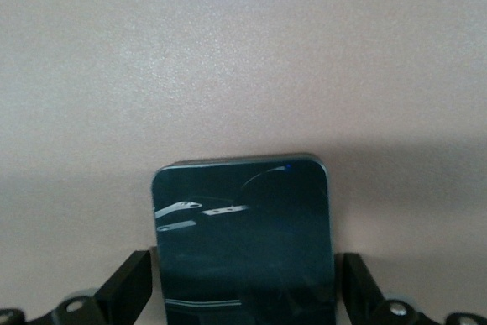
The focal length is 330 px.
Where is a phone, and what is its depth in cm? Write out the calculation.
Position in the image: (243, 222)
Opposite edges: (159, 259), (331, 247)
Span in the image = sqrt((331 - 159)^2 + (259 - 247)^2) = 172 px
Actual span: about 7.2 cm
Depth = focal length * actual span / span in the image = 330 * 7.2 / 172 = 13.8 cm
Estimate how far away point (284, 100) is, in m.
0.14
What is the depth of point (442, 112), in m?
0.14
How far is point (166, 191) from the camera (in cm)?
13.4
